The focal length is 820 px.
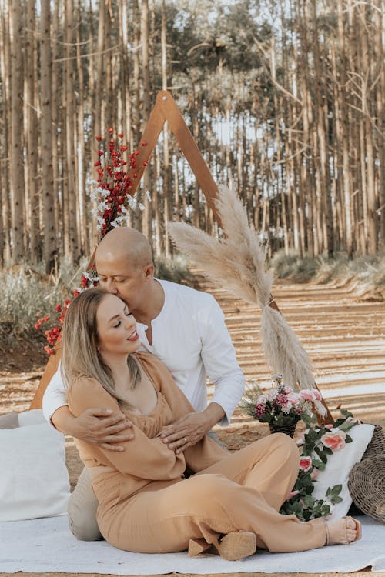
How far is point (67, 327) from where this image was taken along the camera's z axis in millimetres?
3434

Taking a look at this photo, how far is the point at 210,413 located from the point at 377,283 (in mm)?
13653

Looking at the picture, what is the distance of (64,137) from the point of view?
1078 inches

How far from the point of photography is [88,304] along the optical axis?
340cm

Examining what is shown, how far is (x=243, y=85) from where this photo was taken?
3656 cm

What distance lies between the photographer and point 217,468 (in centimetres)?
353

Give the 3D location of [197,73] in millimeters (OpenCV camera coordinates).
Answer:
(209, -8990, 34188)

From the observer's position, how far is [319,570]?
2895 millimetres

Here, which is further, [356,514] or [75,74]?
[75,74]

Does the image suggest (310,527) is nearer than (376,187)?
Yes

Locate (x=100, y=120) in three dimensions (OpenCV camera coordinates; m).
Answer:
(-2.21, -4.04, 19.64)

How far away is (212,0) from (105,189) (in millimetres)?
28930

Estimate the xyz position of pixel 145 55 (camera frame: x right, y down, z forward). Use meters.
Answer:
(-1.10, -5.51, 19.31)

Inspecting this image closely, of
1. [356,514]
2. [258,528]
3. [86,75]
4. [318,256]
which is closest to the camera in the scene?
[258,528]

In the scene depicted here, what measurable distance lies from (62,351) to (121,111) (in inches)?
844

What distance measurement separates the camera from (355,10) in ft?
72.4

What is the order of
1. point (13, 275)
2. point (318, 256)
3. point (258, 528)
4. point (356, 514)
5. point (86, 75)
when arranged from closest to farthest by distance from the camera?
point (258, 528) < point (356, 514) < point (13, 275) < point (318, 256) < point (86, 75)

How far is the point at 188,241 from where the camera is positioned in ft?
14.5

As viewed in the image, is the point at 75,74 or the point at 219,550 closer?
the point at 219,550

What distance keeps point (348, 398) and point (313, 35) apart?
63.0 feet

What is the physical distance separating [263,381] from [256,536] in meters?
5.44

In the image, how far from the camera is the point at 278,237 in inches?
1585

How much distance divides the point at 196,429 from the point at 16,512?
1.27m
